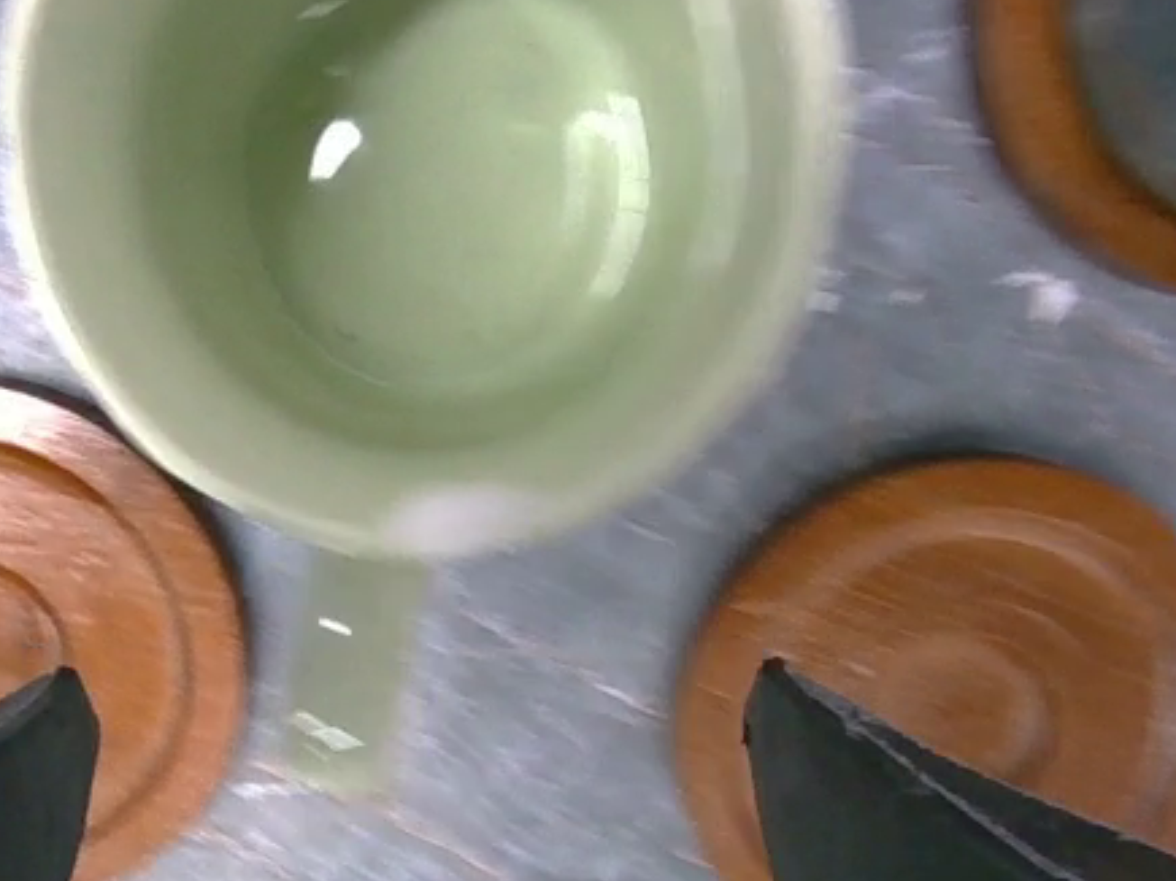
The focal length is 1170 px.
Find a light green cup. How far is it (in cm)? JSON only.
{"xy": [512, 339], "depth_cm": 20.6}
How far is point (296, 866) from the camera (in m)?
0.251
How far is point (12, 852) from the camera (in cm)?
12.0
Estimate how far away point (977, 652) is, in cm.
22.6
